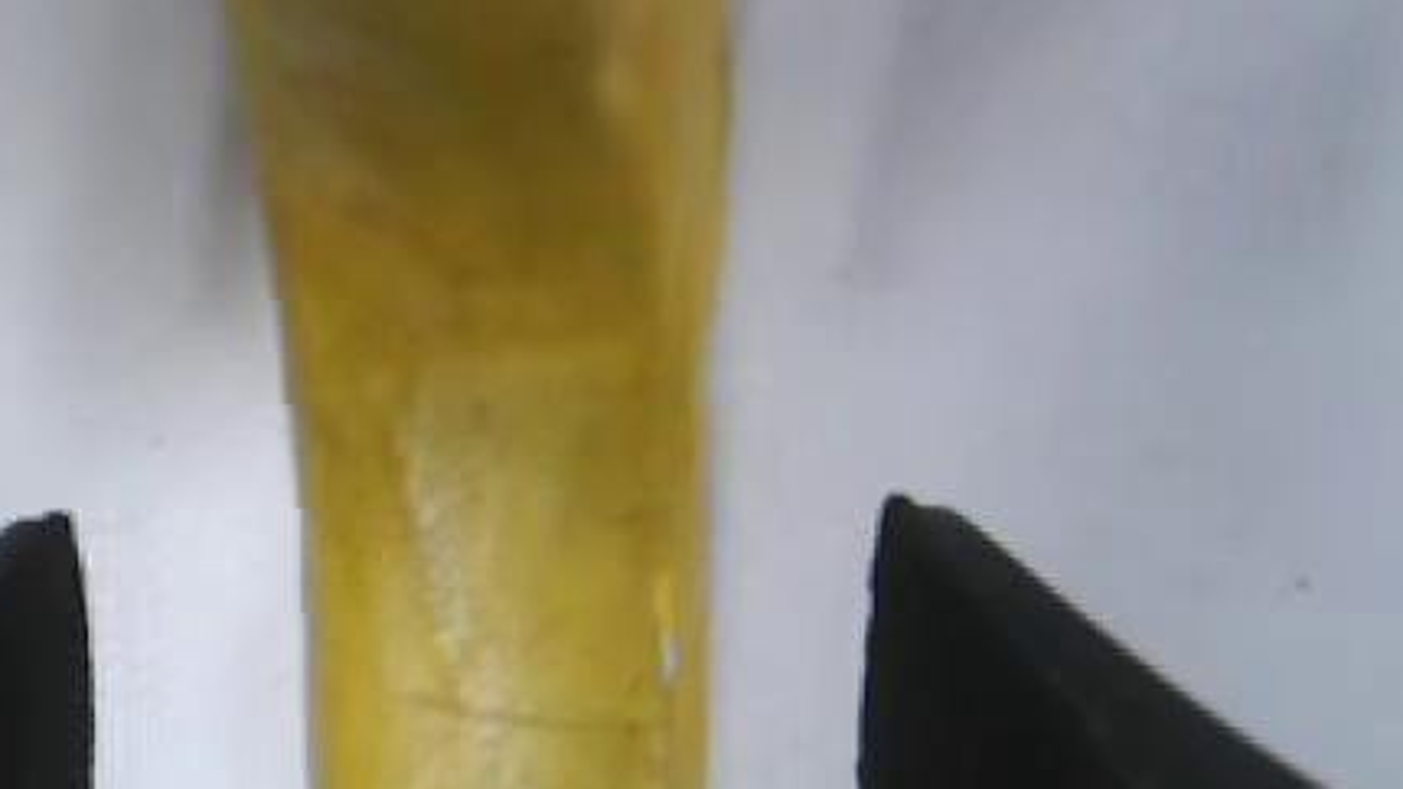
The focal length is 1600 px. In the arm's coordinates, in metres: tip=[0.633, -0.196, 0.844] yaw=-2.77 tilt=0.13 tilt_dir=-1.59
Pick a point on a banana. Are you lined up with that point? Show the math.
Banana: pixel (487, 386)
Where the gripper would land: (466, 538)
Error right in the picture ~ 0.002 m
Error up in the picture ~ 0.013 m
Picture right, in the arm's axes = (cos(yaw), sin(yaw)) = (cos(-2.77), sin(-2.77)) = (-0.932, -0.363)
Picture up, in the arm's axes = (-sin(yaw), cos(yaw)) = (0.363, -0.932)
Move = error right * picture right + error up * picture up = 0.002 * (-0.932, -0.363) + 0.013 * (0.363, -0.932) = (0.003, -0.013) m
Target = tip + move = (0.633, -0.196) + (0.003, -0.013) = (0.636, -0.209) m
Distance to move = sqrt(0.003**2 + (-0.013)**2) = 0.013 m
Lined up (within 0.02 m)? 0.013 < 0.02, so yes
